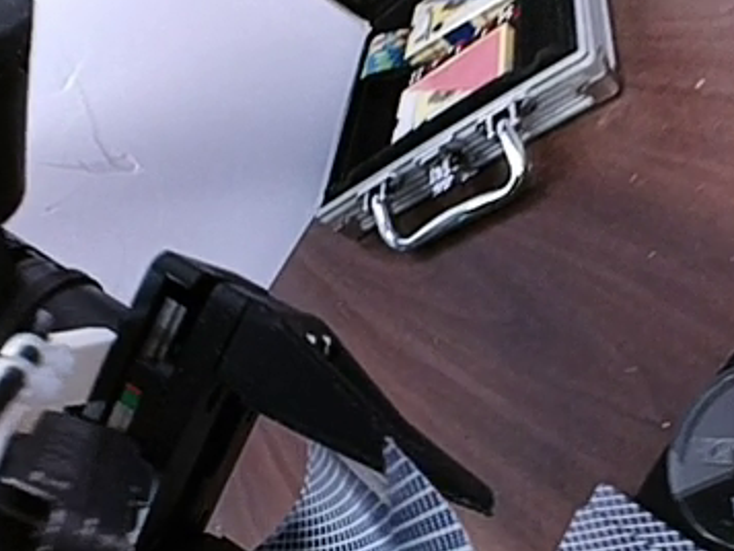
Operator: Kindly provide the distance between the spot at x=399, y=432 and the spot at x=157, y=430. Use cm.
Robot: Approx. 6.2 cm.
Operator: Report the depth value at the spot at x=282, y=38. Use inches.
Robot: Approx. 21.2 in.
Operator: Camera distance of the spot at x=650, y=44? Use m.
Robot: Approx. 0.324 m.
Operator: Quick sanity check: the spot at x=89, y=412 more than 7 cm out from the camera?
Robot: Yes.
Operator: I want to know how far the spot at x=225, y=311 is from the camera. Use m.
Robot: Approx. 0.159 m.
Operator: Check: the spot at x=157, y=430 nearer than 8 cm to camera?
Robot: No.
